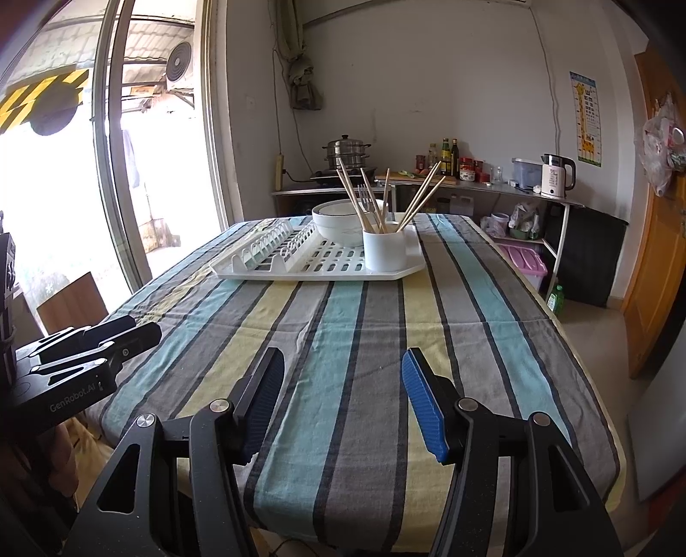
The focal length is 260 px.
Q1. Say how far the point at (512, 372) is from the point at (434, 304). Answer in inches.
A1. My estimate is 6 inches.

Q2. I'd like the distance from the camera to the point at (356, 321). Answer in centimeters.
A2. Looks like 32 centimeters.

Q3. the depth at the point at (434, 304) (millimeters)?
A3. That's 332 millimeters.

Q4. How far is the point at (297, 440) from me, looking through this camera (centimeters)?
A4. I'd say 18 centimeters.

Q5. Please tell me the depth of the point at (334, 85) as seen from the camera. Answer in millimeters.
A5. I'd say 1475 millimeters.

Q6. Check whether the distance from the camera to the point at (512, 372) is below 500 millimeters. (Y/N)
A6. Y

